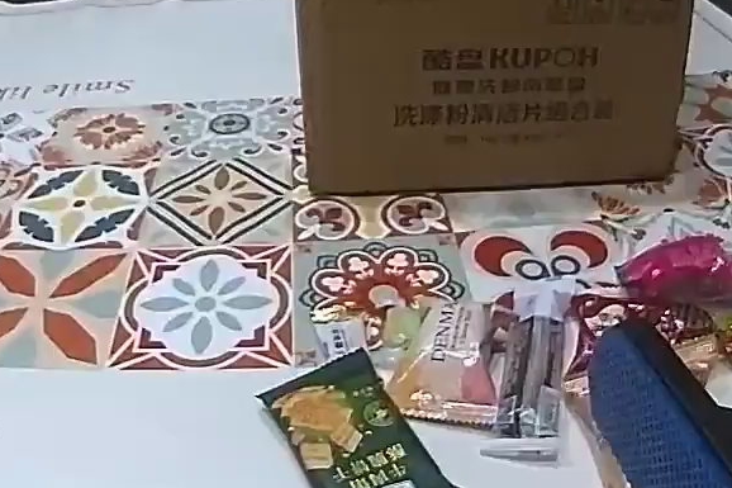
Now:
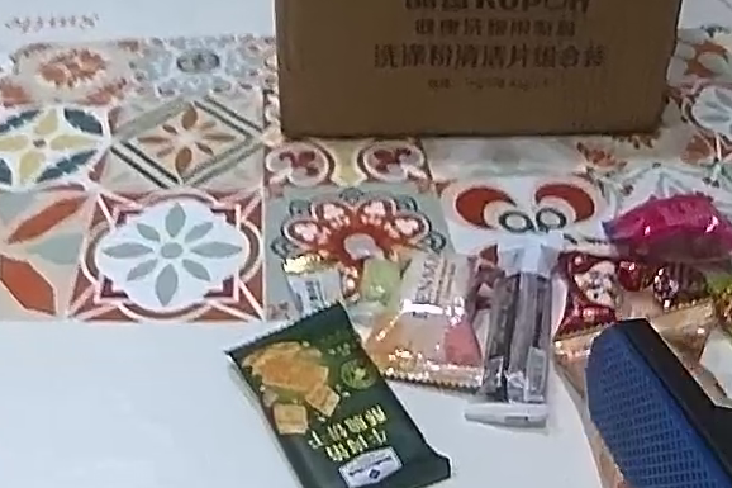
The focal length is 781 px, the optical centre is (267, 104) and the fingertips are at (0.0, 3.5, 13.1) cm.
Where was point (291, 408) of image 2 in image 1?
[317, 446]
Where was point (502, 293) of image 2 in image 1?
[516, 336]
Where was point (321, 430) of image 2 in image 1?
[344, 465]
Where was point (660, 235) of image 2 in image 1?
[668, 276]
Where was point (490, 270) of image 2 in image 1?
[506, 315]
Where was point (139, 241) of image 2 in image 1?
[175, 295]
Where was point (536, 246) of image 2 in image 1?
[550, 291]
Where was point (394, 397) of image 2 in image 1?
[413, 434]
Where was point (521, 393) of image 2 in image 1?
[532, 429]
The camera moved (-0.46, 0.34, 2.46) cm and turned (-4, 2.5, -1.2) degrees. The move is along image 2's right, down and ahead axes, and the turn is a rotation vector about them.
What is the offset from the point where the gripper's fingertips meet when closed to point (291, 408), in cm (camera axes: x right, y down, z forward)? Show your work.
Match in image 1: (317, 446)
Lens distortion: too large to triangulate
Depth: about 27.2 cm
Right of the camera: about 0.9 cm
Down from the camera: about 11.2 cm
From the fingertips = (right, down, depth) - fingertips = (0.9, 11.2, 27.2) - (0.0, 3.5, 13.1) = (0.9, 7.7, 14.1) cm
Between the fingers? no
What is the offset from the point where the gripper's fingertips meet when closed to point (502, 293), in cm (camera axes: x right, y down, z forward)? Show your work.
Match in image 1: (516, 336)
Lens distortion: too large to triangulate
Depth: about 31.8 cm
Right of the camera: about 10.1 cm
Down from the camera: about 8.1 cm
From the fingertips = (right, down, depth) - fingertips = (10.1, 8.1, 31.8) - (0.0, 3.5, 13.1) = (10.1, 4.6, 18.7) cm
Between the fingers? no
